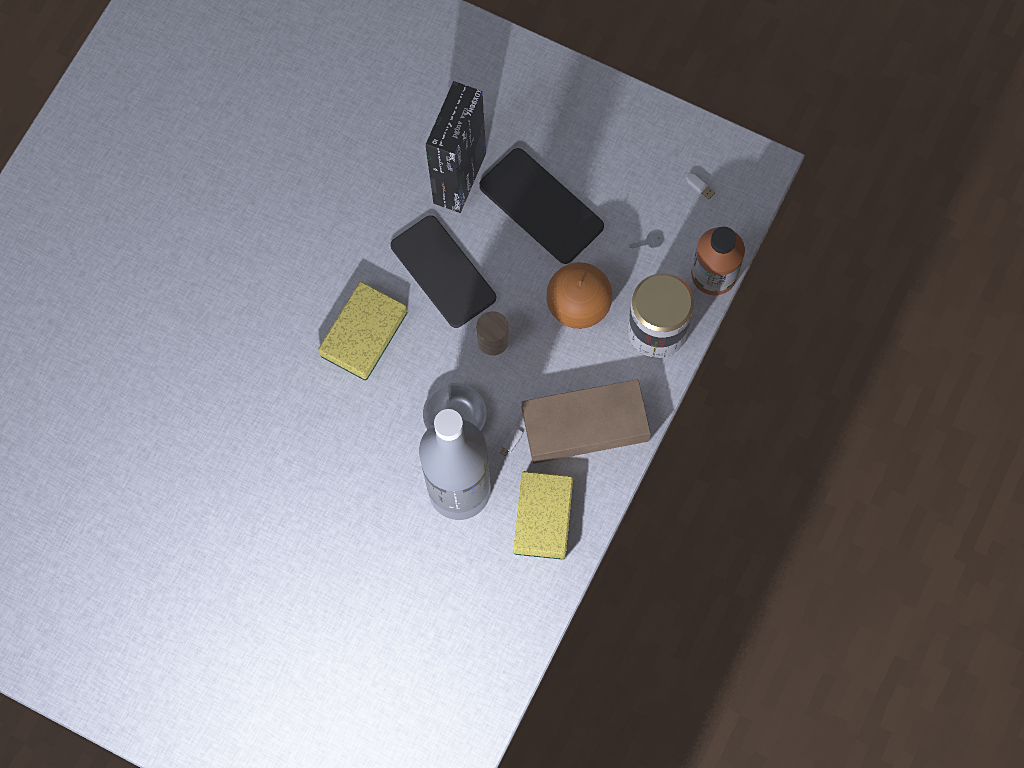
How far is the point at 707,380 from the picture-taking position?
3077 millimetres

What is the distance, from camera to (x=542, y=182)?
7.497 feet

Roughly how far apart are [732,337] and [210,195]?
1124mm

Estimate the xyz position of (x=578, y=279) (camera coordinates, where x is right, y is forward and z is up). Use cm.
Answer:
(8.1, 217.5, 12.7)

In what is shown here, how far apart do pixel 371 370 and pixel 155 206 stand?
36.0 centimetres

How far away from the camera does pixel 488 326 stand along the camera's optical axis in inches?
85.84

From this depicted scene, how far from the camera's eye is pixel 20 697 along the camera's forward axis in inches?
83.10

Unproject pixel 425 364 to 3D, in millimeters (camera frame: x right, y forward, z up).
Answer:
(-107, 2225, 24)

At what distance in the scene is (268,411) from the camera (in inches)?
86.98

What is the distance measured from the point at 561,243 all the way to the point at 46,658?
31.72 inches

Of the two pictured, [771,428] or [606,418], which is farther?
[771,428]

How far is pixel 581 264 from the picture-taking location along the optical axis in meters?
2.193

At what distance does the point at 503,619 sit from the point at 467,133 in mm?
581

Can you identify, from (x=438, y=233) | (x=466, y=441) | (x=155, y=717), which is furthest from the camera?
(x=438, y=233)

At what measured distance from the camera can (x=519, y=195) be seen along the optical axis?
7.482 ft

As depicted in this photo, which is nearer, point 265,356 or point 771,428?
point 265,356

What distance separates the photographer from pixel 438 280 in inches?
88.51
